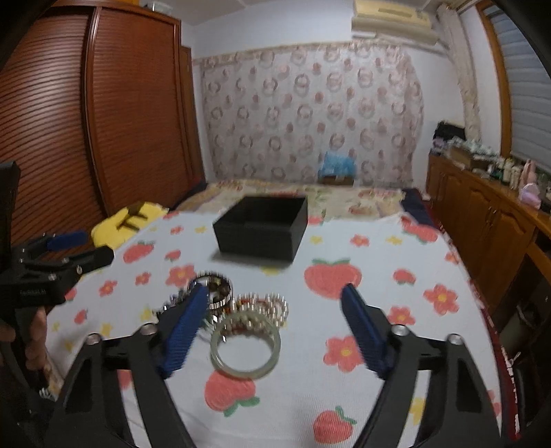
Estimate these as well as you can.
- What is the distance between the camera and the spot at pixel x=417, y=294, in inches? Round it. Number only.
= 9
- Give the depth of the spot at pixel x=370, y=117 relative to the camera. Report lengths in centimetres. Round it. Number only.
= 169
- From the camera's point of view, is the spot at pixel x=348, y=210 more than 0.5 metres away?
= Yes
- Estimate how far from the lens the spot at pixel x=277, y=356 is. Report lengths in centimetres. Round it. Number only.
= 18
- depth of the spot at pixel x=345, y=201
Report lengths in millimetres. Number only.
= 1218
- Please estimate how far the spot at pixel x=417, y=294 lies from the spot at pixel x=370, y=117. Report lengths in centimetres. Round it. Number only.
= 204
